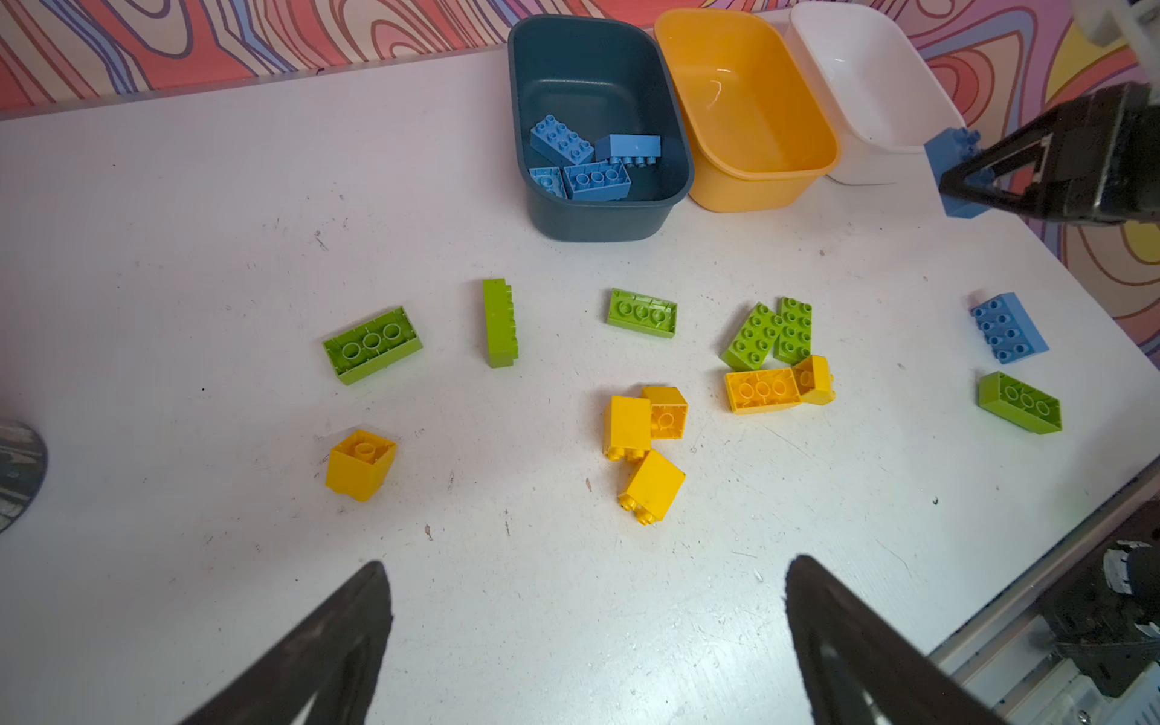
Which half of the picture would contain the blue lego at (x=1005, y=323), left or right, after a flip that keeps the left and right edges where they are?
right

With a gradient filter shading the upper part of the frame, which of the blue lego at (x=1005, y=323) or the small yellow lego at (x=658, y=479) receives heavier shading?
the blue lego

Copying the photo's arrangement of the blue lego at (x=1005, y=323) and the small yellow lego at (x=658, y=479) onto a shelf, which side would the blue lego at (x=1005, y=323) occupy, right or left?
right

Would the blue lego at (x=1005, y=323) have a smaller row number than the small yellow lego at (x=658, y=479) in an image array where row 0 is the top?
yes

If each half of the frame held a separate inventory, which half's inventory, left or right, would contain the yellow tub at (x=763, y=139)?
right

